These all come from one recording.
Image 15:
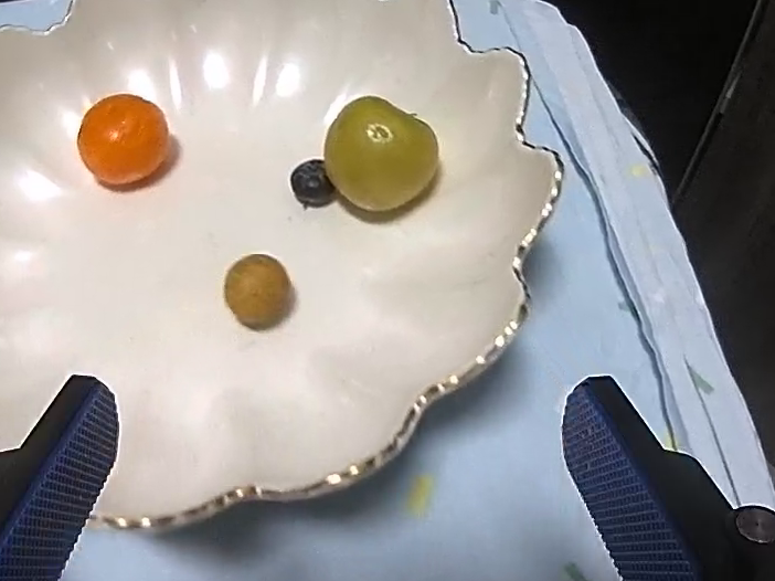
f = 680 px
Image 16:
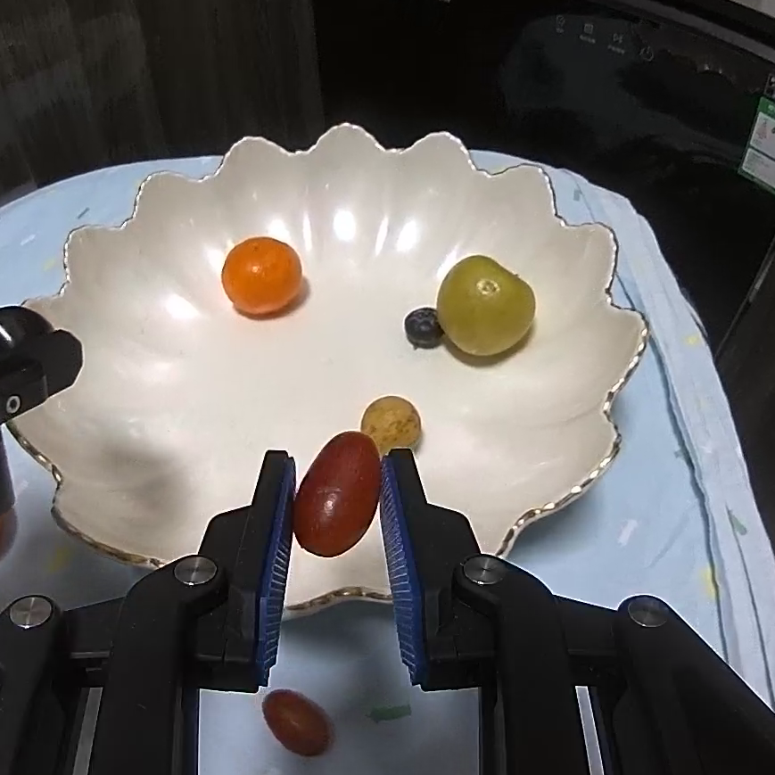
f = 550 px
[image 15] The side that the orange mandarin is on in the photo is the left.
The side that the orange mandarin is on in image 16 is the left.
